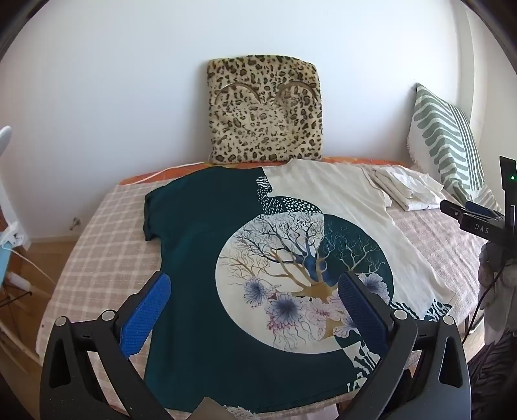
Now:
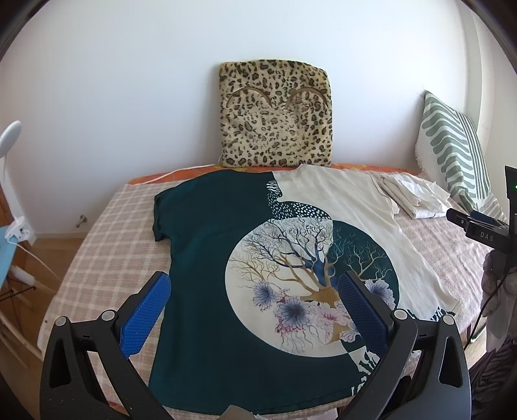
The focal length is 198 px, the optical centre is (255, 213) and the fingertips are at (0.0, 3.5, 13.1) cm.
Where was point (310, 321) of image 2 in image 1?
[302, 317]
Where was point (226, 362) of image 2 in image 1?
[218, 361]
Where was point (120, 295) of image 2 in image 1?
[113, 296]
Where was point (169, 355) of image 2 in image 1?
[163, 355]
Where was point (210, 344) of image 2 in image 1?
[203, 343]
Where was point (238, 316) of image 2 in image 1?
[229, 314]
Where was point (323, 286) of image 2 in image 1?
[315, 281]
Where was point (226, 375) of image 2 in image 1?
[220, 374]
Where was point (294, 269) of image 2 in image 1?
[285, 264]
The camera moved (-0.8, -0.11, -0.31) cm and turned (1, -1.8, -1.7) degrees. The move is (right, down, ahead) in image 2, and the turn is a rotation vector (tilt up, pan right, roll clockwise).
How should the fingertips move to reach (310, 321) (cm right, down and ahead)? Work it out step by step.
Match in image 1: (302, 317)
Lens distortion: too large to triangulate
Depth by eye ≈ 22.0 cm
Right of the camera ≈ 7.1 cm
Down from the camera ≈ 13.8 cm
From the fingertips = (right, down, depth) − fingertips = (7.1, 13.8, 22.0) − (0.0, 3.5, 13.1) = (7.1, 10.3, 8.9) cm
Would the fingertips close on that exact spot? no
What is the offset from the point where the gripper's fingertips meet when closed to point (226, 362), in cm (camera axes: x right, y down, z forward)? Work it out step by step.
Match in image 1: (218, 361)
Lens distortion: too large to triangulate
Depth by eye ≈ 17.8 cm
Right of the camera ≈ -3.4 cm
Down from the camera ≈ 17.1 cm
From the fingertips = (right, down, depth) − fingertips = (-3.4, 17.1, 17.8) − (0.0, 3.5, 13.1) = (-3.4, 13.6, 4.7) cm
Would the fingertips close on that exact spot? no
